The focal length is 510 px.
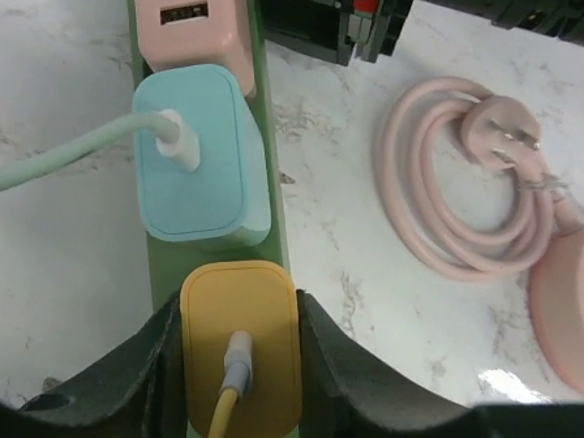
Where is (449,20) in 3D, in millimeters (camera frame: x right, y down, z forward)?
(94, -119, 319)

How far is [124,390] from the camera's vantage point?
0.078 m

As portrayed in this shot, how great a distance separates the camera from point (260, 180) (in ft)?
0.444

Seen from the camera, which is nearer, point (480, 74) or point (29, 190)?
point (29, 190)

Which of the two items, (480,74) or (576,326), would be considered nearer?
(576,326)

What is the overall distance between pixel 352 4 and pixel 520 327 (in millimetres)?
199

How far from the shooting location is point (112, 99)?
21.2cm

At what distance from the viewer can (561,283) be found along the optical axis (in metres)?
0.276

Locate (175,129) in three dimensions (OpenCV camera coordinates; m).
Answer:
(-0.025, -0.019, 0.108)

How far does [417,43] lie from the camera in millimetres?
302

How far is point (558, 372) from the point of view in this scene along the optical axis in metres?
0.284

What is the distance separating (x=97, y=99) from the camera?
0.209m

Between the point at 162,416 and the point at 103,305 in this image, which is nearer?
the point at 162,416

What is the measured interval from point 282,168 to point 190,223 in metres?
0.125

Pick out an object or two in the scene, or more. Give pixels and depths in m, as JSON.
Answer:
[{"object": "yellow charger", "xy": [263, 383], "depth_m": 0.125}]

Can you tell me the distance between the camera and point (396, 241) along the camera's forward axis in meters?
0.260

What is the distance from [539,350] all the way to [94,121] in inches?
10.04

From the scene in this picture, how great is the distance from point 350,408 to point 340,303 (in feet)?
0.537
